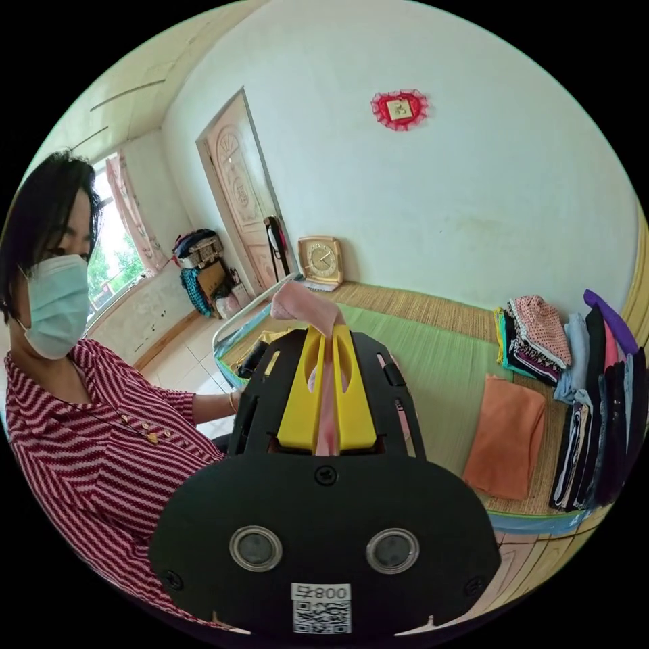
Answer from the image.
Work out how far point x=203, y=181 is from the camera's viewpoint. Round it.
1.8 meters
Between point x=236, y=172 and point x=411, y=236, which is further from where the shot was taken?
point x=236, y=172
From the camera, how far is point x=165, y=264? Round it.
2.5 meters
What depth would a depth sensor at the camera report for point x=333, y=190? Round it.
1.2 meters
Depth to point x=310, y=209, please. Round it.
1.4 meters
